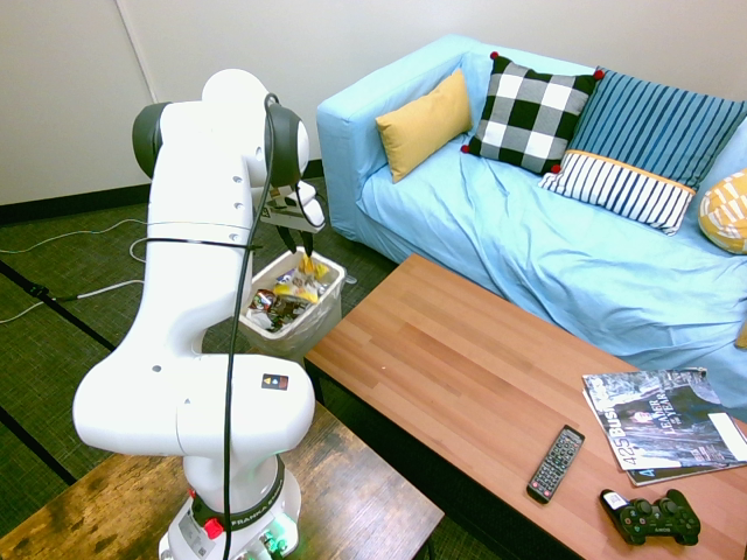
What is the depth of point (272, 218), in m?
1.178
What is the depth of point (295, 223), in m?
1.138
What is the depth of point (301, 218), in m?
1.113
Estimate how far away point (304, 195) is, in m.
1.073
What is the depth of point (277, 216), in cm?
116.1
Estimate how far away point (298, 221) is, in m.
1.127
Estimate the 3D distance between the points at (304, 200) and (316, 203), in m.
0.042
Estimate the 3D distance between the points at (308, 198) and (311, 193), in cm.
1.8
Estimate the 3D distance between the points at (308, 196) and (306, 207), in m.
0.025
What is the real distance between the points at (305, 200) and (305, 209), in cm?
2.2
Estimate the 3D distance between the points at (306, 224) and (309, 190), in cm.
8.4
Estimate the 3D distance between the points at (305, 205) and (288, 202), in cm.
3.9
